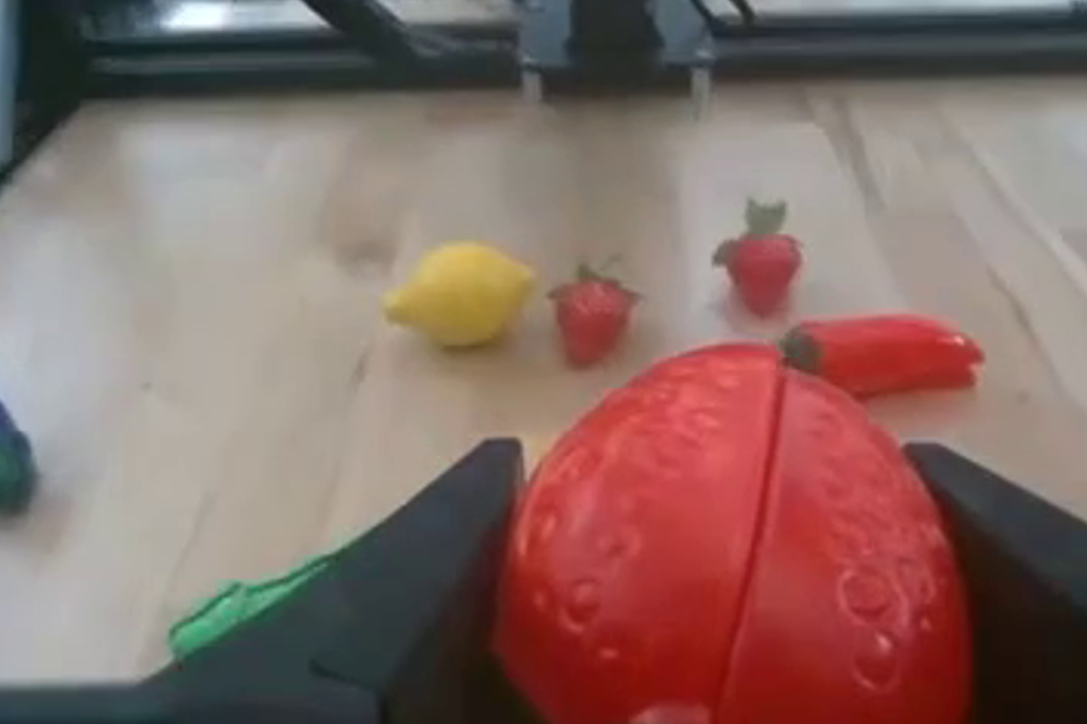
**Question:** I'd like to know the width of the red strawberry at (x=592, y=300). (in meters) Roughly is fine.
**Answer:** About 0.03 meters

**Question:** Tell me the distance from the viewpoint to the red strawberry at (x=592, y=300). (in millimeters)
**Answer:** About 412 millimeters

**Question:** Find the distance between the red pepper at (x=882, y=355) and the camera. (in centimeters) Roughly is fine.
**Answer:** About 39 centimeters

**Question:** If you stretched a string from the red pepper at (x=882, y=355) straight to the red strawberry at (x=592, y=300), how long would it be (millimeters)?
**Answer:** About 118 millimeters

